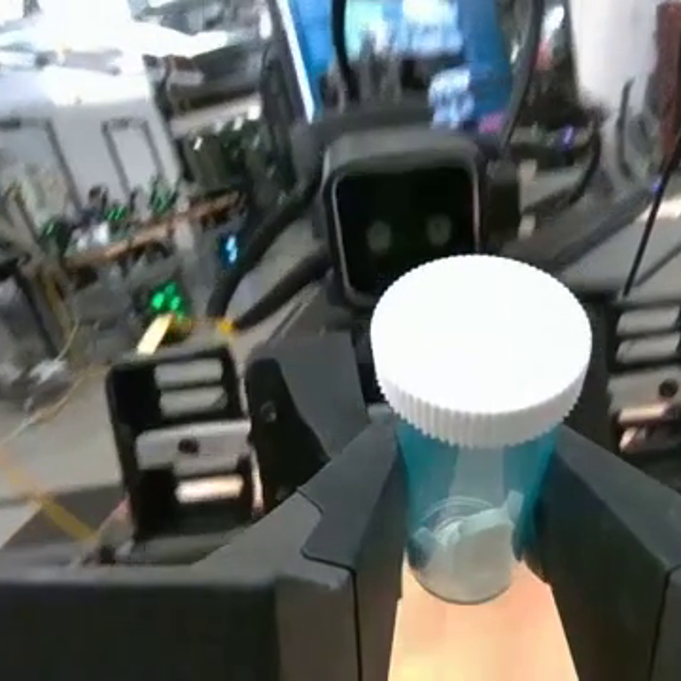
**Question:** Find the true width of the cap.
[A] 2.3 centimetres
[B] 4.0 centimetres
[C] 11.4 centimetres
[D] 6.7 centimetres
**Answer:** [A] 2.3 centimetres

